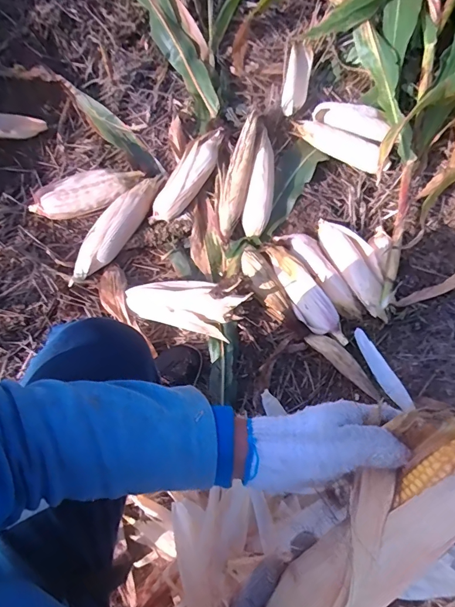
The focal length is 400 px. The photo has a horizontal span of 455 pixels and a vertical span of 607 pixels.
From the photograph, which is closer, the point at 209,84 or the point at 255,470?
the point at 255,470

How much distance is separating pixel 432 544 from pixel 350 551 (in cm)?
5.5

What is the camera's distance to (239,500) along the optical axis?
0.65 metres

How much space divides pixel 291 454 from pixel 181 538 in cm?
47.4

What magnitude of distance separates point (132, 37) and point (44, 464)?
1188mm

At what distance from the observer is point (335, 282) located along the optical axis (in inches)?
33.95

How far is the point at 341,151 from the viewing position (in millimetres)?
1006

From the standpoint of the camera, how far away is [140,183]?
2.986 feet

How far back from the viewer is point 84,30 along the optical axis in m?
1.08

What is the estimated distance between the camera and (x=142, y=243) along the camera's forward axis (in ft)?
2.97

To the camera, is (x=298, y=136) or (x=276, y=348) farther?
(x=298, y=136)

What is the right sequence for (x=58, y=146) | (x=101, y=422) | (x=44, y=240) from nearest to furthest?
1. (x=101, y=422)
2. (x=44, y=240)
3. (x=58, y=146)

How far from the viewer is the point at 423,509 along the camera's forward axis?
0.893 feet

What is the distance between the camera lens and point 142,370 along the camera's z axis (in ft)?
1.31

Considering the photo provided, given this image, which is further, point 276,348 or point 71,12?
point 71,12

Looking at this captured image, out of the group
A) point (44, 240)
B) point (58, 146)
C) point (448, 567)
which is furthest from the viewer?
point (58, 146)

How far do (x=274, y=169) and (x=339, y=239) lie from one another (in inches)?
8.69

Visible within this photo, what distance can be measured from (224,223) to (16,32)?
0.79 m

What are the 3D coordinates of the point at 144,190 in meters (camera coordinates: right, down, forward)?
(-0.188, -0.253, 0.911)

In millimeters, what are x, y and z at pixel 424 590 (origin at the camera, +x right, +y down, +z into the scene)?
(340, 498, 682)

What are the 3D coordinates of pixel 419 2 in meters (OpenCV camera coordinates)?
(0.472, -0.740, 1.065)

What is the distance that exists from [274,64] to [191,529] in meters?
1.07

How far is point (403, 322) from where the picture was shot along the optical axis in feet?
2.85
